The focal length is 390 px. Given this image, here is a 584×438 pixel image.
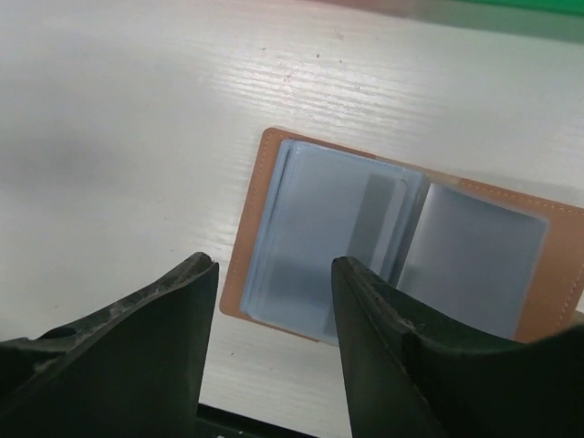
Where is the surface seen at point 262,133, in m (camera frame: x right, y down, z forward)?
(-0.016, -0.045, 0.207)

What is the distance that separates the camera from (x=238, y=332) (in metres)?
0.224

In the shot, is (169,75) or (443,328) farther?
(169,75)

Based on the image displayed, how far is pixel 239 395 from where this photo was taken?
0.230 meters

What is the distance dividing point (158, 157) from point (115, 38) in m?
0.069

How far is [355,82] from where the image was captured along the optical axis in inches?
7.75

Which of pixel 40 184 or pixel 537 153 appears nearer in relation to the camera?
pixel 537 153

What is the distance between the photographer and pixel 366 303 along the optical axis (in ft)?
0.322

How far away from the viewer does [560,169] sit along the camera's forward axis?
18.8 centimetres

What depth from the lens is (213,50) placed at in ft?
0.673

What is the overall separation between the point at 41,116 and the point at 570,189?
0.939ft

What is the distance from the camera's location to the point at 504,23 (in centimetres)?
18.3

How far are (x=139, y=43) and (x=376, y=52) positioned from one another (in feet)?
0.417

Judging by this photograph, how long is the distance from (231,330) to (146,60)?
158 mm

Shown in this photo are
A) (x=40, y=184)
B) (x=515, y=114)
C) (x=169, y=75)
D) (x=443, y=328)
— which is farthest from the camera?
(x=40, y=184)

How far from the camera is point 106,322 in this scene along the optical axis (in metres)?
0.080

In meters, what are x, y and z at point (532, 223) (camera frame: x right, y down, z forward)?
(0.116, 0.002, 0.193)

